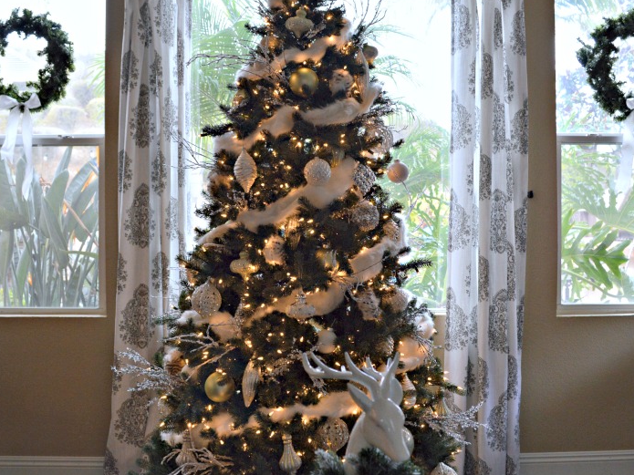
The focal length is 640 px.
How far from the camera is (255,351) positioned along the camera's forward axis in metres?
1.92

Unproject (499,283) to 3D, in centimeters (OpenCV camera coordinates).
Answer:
(84, 21, 294)

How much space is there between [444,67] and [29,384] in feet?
8.34

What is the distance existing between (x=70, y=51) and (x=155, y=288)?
1.20 m

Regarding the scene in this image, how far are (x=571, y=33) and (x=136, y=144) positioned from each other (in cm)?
219

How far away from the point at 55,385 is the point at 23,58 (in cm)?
159

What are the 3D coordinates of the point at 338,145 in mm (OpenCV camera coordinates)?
(68, -284, 1959)

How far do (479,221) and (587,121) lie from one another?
31.9 inches

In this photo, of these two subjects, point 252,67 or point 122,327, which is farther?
point 122,327

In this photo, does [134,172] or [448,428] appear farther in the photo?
[134,172]

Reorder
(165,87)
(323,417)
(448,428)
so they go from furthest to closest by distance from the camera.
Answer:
(165,87)
(448,428)
(323,417)

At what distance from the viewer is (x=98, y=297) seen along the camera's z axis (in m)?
3.11

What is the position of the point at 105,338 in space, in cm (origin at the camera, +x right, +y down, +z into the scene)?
(-101, 48, 308)

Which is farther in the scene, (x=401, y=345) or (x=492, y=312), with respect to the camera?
(x=492, y=312)

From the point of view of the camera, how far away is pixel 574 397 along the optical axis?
10.2ft

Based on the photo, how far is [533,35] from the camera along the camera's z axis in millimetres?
3060

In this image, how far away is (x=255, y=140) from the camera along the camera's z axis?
6.55ft

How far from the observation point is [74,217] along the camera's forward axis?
3149 mm

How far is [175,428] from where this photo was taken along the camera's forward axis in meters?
2.00

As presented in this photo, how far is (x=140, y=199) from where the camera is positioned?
9.71 ft

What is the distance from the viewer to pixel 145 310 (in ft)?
9.69

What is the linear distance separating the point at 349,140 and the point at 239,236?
45 cm

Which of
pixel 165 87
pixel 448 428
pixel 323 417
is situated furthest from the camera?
pixel 165 87
